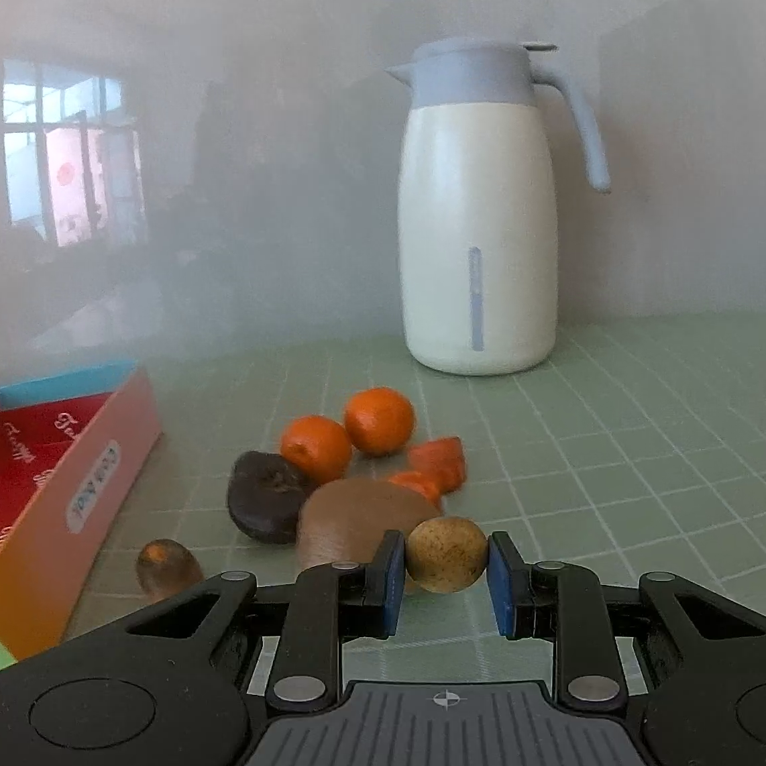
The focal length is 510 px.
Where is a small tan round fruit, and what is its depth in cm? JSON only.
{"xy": [446, 554], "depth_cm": 12.8}
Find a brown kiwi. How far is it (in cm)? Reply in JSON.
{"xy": [357, 520], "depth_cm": 18.7}
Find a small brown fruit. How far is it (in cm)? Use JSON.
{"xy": [168, 567], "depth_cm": 18.6}
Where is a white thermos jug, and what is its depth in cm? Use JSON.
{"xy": [479, 229], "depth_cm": 33.6}
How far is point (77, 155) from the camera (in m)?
0.360
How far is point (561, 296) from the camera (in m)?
0.496
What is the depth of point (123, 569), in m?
0.213
